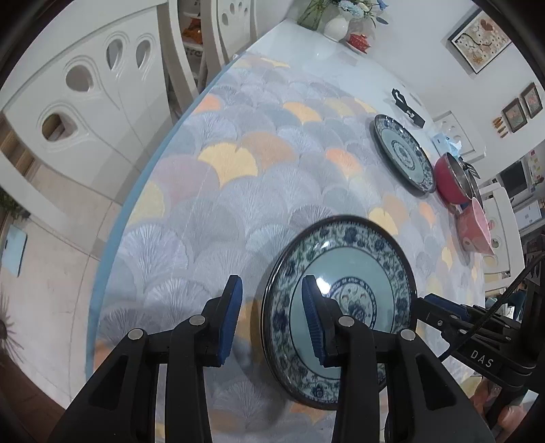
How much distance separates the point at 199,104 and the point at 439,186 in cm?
45.5

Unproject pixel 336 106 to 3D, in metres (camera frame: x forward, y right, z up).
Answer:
(0.287, 0.106, 0.196)

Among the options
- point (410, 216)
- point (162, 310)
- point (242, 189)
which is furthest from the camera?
point (410, 216)

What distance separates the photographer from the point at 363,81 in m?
0.441

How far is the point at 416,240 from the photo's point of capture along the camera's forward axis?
244mm

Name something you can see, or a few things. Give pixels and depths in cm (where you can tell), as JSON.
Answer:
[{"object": "pink bowl", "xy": [475, 228]}, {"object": "red metal-lined bowl", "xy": [449, 180]}, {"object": "blue-and-white floral plate", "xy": [358, 266], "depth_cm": 17.4}, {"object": "matching plate", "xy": [402, 153], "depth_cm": 31.4}]

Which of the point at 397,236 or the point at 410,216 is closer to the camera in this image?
the point at 397,236

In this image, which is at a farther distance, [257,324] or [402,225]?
[402,225]

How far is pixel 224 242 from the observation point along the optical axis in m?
0.157

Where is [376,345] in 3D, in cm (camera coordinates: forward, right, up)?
(6.3, 4.1, -4.5)

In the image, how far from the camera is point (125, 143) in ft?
0.761

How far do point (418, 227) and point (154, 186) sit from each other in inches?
13.19

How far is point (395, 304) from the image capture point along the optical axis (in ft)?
0.581

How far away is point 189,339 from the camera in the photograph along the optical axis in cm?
6.3

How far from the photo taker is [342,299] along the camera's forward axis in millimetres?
154

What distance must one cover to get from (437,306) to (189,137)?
0.286 metres

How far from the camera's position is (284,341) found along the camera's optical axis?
12.1 centimetres
